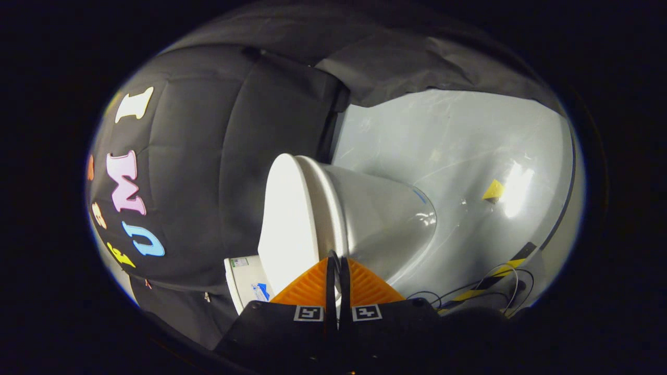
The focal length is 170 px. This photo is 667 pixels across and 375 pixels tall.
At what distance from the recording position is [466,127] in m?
0.394

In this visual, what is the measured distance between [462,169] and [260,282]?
75.2cm

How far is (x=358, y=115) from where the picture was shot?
0.718m

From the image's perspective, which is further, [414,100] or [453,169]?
[414,100]

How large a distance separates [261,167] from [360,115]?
51.5 centimetres

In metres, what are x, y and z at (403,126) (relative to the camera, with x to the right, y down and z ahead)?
(0.243, -0.292, 0.564)

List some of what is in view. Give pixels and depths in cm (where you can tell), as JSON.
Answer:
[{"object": "white toilet", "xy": [365, 219]}, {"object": "glossy white floor", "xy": [469, 146], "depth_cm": 39.6}]

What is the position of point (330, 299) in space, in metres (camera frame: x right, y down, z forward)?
(-0.005, 0.070, 0.082)

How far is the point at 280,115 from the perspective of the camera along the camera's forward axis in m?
0.584

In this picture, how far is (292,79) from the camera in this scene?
1.710ft

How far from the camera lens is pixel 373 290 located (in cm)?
9.1

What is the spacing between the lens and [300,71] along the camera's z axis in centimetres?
52.1

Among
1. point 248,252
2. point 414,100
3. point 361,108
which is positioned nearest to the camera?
point 414,100

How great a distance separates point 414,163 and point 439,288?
52.2 centimetres

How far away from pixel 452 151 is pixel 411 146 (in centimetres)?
15.3

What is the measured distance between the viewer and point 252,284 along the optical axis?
0.423 metres

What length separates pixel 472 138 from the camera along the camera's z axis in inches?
15.11

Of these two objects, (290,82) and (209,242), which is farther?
(209,242)
